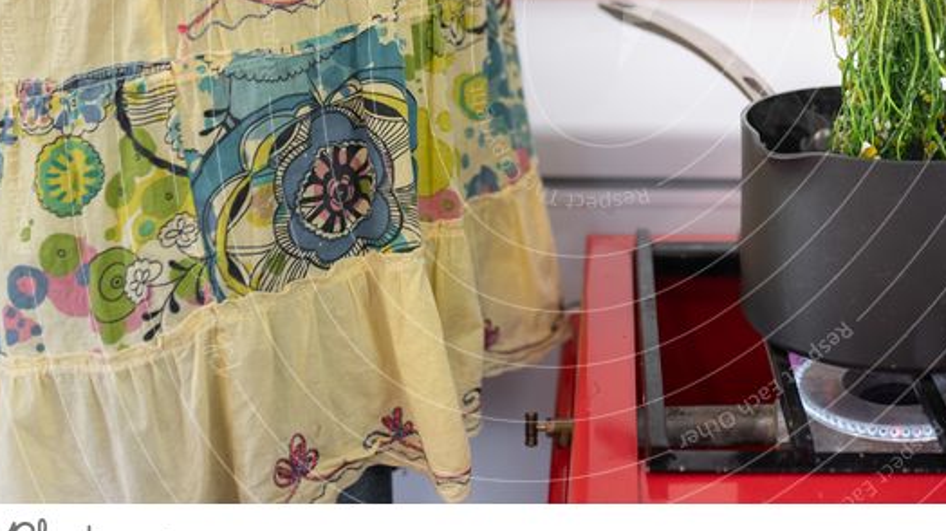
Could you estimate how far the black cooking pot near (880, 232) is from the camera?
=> About 1.077 m.
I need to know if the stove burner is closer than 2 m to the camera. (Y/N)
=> Y
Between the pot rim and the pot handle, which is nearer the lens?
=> The pot rim is nearer the lens.
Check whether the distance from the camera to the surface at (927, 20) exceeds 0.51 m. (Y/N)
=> Y
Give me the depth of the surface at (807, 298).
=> About 1.107 m from the camera.
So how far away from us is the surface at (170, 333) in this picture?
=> It's about 1.140 m away.
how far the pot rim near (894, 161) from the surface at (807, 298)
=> I'd say 0.096 m.
